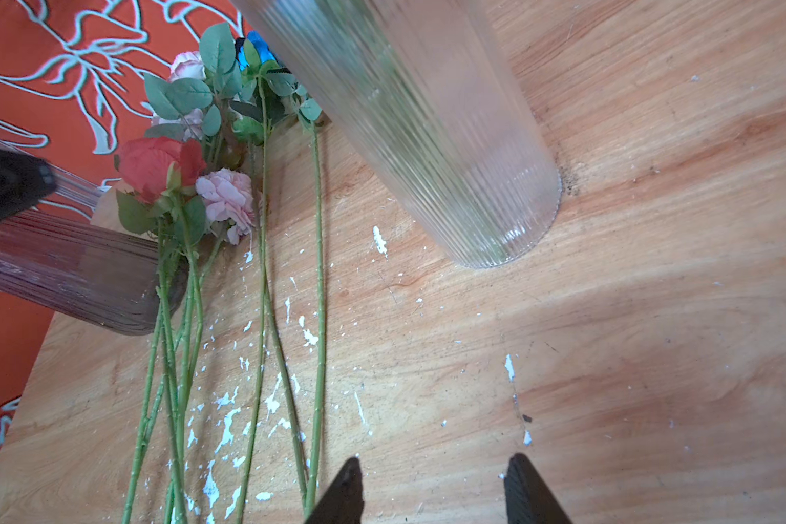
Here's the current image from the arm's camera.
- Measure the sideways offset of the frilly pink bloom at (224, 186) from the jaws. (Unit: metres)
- 0.207 m to the left.
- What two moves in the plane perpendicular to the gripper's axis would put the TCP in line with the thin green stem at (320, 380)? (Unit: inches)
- 3.3 in to the left; 3.5 in down.
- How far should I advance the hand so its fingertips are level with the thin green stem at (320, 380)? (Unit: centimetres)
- 13.1 cm.
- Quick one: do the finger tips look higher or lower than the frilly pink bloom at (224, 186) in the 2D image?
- Lower.
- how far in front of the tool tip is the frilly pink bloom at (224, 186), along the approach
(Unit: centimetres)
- 28.3 cm.
